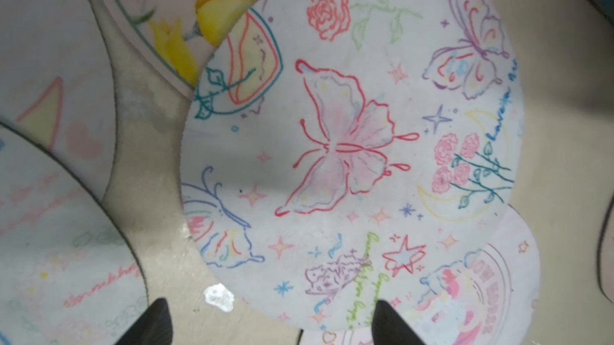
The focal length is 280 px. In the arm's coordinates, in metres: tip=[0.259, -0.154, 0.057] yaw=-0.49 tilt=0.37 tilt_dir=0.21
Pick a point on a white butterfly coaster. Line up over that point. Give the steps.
White butterfly coaster: at (351, 140)
Spot straight below the gripper: (259, 249)
Gap right in the picture ≈ 0.045 m
Gap up in the picture ≈ 0.048 m
Picture right, in the arm's axes = (cos(yaw), sin(yaw)) = (cos(-0.49), sin(-0.49)) = (0.882, -0.471)
Picture up, in the arm's axes = (-sin(yaw), cos(yaw)) = (0.471, 0.882)
Move = gap right × picture right + gap up × picture up = 0.045 × (0.882, -0.471) + 0.048 × (0.471, 0.882) = (0.062, 0.021) m
Target = tip + move = (0.259, -0.154) + (0.062, 0.021) = (0.321, -0.133) m
Length of the move = √(0.062² + 0.021²) = 0.065 m
Lined up before moving (within 0.02 m)? 0.065 ≥ 0.02, so no
